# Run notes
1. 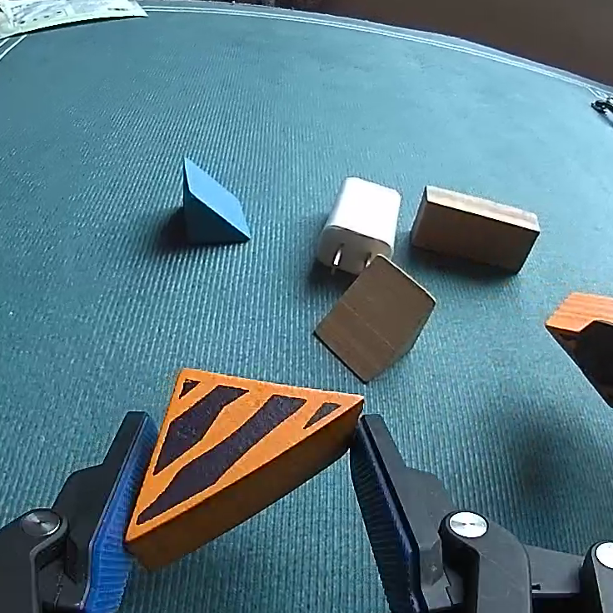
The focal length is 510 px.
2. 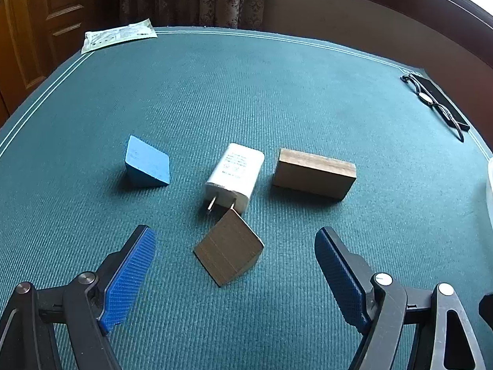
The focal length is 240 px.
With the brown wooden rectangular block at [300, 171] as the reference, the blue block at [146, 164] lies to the left in the picture.
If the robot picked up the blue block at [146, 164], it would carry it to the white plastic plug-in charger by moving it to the right in the frame.
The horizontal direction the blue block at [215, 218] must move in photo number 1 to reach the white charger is right.
